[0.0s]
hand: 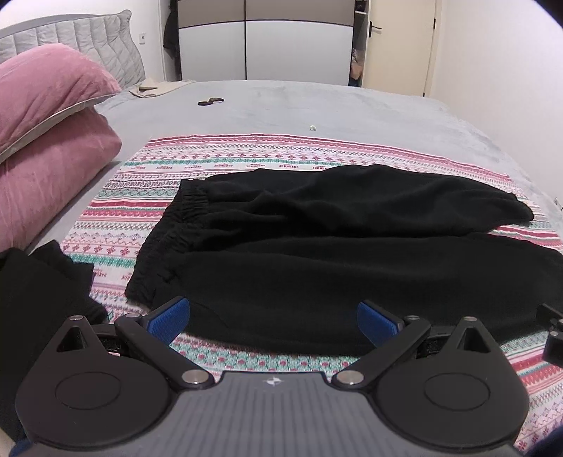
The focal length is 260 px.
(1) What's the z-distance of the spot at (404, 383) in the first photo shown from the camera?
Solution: 0.05 meters
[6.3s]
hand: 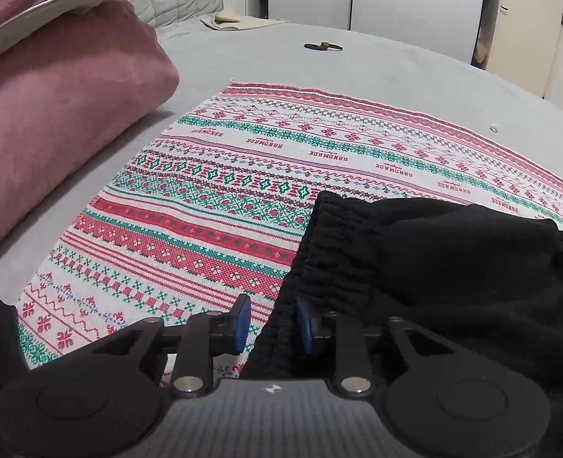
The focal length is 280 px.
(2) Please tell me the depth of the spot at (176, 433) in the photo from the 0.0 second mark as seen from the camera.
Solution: 0.04 meters
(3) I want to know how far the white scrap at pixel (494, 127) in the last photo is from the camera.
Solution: 0.38 meters
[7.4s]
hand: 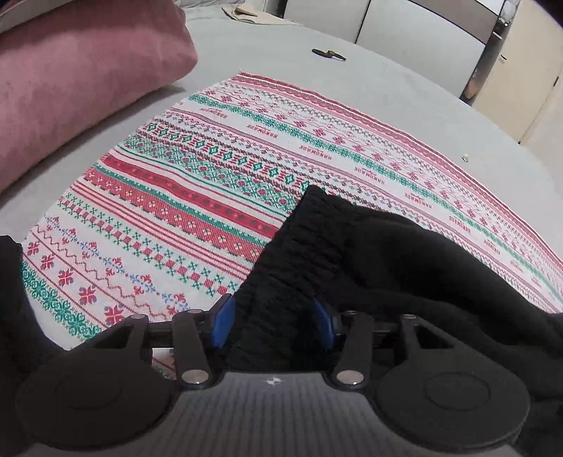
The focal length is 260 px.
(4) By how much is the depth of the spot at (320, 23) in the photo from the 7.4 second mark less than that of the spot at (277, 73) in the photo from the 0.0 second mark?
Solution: 0.44 meters
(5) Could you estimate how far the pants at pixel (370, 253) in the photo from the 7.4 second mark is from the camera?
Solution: 0.18 meters
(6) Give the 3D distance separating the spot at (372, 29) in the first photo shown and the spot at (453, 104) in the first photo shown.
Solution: 1.08 meters
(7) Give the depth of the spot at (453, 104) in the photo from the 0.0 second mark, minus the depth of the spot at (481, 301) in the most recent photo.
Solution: 1.55 meters
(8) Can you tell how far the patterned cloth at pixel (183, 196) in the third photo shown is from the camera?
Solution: 0.22 meters
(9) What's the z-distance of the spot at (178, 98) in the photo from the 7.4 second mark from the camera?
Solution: 0.31 meters
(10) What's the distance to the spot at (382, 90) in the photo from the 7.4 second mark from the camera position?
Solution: 0.51 meters
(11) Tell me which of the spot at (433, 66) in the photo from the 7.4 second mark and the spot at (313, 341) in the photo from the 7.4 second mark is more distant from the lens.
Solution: the spot at (433, 66) in the photo from the 7.4 second mark
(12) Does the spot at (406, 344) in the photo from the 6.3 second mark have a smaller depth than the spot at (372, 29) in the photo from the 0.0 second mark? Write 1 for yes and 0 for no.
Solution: 1
